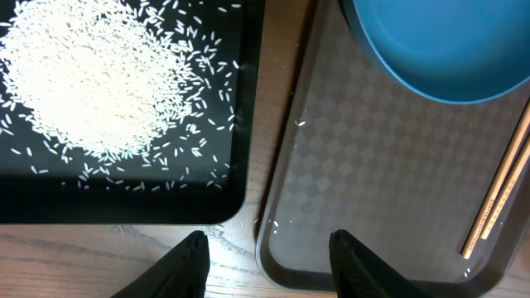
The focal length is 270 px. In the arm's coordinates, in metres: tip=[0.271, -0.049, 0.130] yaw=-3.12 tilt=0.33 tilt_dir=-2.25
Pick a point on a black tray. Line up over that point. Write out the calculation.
Black tray: at (39, 201)
Where the gripper would land: (230, 157)
Gap right in the image: about -0.145 m
Gap up in the image: about -0.028 m
Image right, in the arm's axes = (cos(yaw), sin(yaw)) = (cos(-3.12), sin(-3.12)) = (-1.000, -0.022)
Image up, in the arm's axes = (-sin(yaw), cos(yaw)) = (0.022, -1.000)
Move = gap right * image right + gap up * image up = -0.145 * (-1.000, -0.022) + (-0.028) * (0.022, -1.000) = (0.144, 0.031) m
Goal = tip + move = (0.271, -0.049) + (0.144, 0.031) = (0.415, -0.018) m
Length of the move = sqrt(0.144^2 + 0.031^2) = 0.147 m
Lined up before moving (within 0.02 m)? 0.147 >= 0.02, so no
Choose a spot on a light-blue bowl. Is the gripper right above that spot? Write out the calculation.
Light-blue bowl: at (450, 45)
Where the gripper would land: (230, 157)
Gap right in the image: about 0.197 m
Gap up in the image: about 0.097 m
Image right, in the arm's axes = (cos(yaw), sin(yaw)) = (cos(-3.12), sin(-3.12)) = (-1.000, -0.022)
Image up, in the arm's axes = (-sin(yaw), cos(yaw)) = (0.022, -1.000)
Move = gap right * image right + gap up * image up = 0.197 * (-1.000, -0.022) + 0.097 * (0.022, -1.000) = (-0.195, -0.101) m
Goal = tip + move = (0.271, -0.049) + (-0.195, -0.101) = (0.076, -0.150) m
Length of the move = sqrt((-0.195)^2 + (-0.101)^2) = 0.220 m
Lined up (within 0.02 m)? 0.220 >= 0.02, so no
